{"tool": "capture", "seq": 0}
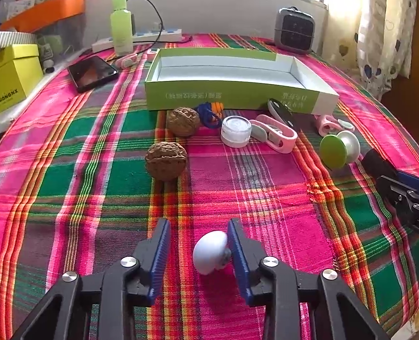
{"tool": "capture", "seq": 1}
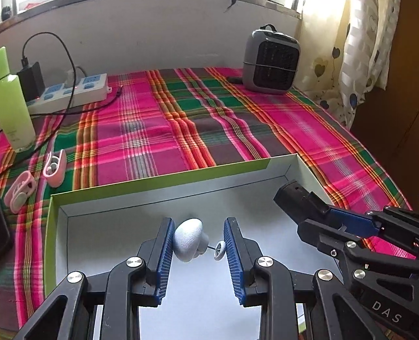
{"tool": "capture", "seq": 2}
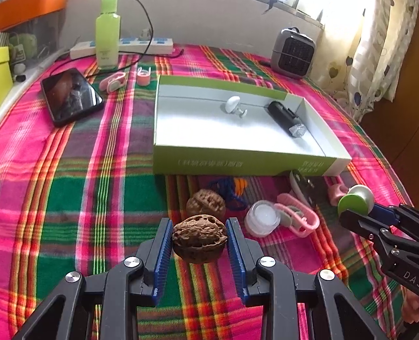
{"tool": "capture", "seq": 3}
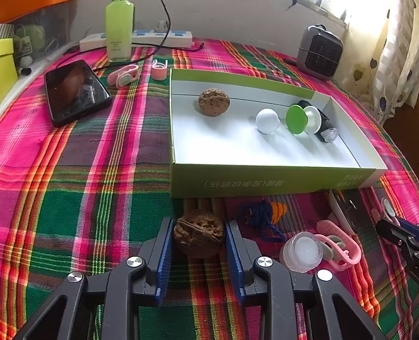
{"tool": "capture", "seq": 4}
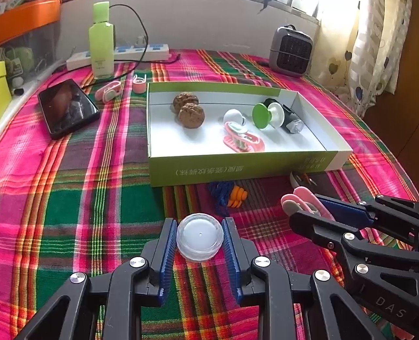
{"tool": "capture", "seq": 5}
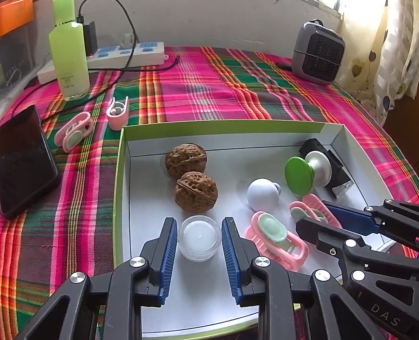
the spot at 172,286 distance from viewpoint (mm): 109
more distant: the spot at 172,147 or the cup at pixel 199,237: spot at 172,147
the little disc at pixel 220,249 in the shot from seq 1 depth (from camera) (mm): 124
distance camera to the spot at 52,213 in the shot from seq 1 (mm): 122
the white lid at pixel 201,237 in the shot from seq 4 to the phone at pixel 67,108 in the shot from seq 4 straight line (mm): 258
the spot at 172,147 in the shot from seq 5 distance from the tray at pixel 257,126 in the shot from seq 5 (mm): 79
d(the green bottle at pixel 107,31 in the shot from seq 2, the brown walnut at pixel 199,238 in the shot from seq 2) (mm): 370
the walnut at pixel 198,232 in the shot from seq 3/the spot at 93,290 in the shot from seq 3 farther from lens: walnut at pixel 198,232 in the shot from seq 3
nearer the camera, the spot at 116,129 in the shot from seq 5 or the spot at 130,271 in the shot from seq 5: spot at 130,271 in the shot from seq 5
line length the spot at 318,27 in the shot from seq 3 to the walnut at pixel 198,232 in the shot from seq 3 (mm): 532
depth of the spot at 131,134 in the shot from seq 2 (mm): 208
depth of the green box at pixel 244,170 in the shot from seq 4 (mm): 180
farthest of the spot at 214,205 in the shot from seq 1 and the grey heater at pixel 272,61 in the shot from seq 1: grey heater at pixel 272,61 in the shot from seq 1
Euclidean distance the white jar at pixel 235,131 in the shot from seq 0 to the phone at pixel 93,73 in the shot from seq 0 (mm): 285
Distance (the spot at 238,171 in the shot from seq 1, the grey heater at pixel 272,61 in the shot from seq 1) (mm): 274
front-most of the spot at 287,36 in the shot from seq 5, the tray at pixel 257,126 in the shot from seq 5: tray at pixel 257,126 in the shot from seq 5
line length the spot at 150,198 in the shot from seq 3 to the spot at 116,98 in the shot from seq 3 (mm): 145
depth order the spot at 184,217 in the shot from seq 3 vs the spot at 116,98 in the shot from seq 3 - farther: spot at 116,98 in the shot from seq 3
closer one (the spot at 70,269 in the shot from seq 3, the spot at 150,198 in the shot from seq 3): spot at 70,269 in the shot from seq 3
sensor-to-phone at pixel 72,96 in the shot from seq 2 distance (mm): 221
